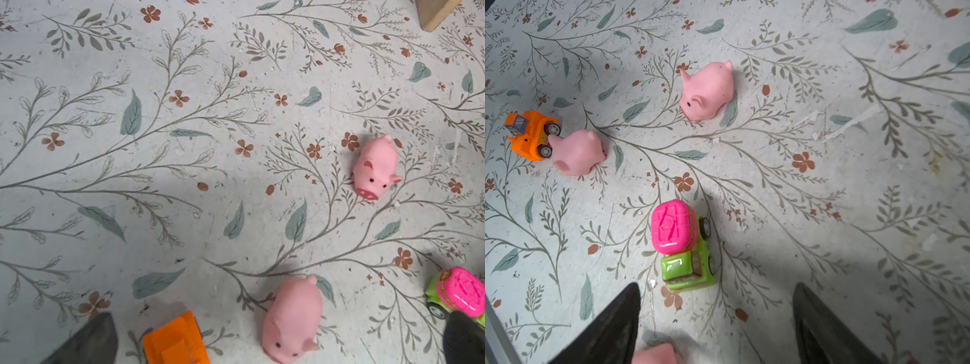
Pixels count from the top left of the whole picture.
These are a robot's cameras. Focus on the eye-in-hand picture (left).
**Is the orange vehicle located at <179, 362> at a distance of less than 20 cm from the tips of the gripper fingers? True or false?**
true

